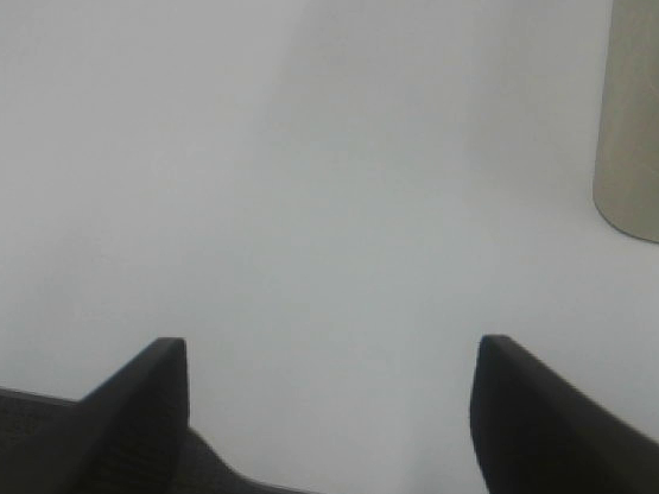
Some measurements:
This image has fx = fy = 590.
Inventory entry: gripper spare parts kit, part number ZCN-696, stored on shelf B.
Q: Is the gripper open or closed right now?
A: The gripper is open, with a wide gap between its two dark fingers.
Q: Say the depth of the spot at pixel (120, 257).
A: The depth of the spot at pixel (120, 257) is 38.3 centimeters.
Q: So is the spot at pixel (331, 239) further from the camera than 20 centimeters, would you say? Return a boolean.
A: True
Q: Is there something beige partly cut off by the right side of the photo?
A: Yes, a beige object with a rounded bottom edge is partly visible at the right.
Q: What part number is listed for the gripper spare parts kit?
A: The part number listed is ZCN-696.
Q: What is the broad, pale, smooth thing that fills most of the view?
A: It looks like the top of a white or light grey table.
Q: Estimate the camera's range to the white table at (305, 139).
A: The photo places the white table at (305, 139) at a depth of 42.8 centimeters.
